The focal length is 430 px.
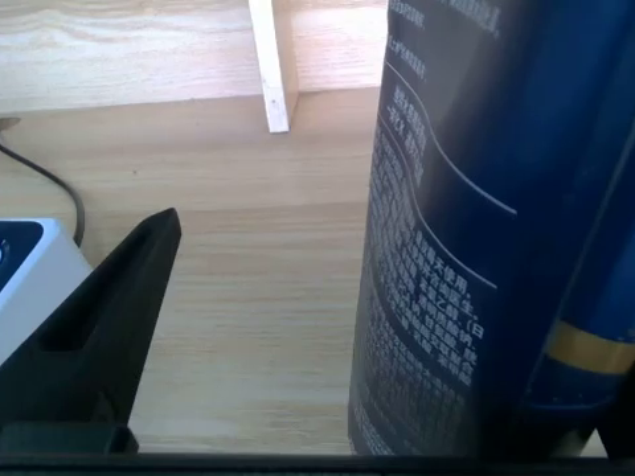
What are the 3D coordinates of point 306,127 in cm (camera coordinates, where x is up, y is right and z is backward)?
(9.1, -0.9, -35.8)

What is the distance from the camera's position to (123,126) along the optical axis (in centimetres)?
40.3

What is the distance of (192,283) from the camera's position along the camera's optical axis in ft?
0.76

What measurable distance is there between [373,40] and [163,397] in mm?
362

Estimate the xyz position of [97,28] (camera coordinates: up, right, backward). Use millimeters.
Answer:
(196, -206, -403)

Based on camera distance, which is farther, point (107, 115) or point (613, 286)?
point (107, 115)

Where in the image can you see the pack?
(495, 200)

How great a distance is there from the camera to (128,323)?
0.09 metres

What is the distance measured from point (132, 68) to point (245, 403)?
37.6 centimetres

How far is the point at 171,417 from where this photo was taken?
172mm

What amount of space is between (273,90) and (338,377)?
0.26m

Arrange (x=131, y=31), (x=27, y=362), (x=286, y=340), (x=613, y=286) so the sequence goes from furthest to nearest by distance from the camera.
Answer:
(x=131, y=31) > (x=286, y=340) > (x=27, y=362) > (x=613, y=286)

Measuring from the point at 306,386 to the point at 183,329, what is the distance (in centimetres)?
7.0

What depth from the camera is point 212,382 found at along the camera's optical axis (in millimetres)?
181

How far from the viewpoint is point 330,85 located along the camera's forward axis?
442 mm

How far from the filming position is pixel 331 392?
0.17 metres

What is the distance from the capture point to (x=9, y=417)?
0.209ft

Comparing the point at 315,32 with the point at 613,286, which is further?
the point at 315,32
